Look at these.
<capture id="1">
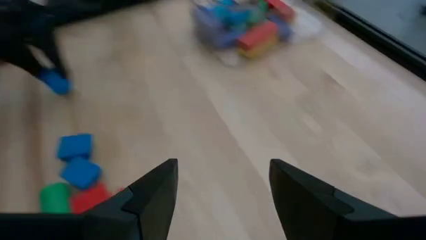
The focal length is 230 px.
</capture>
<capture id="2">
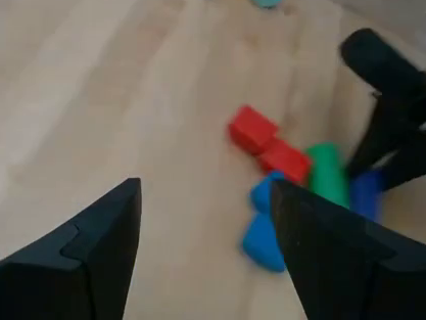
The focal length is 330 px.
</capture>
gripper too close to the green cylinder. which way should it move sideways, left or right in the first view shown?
right
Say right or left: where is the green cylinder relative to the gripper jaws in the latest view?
right
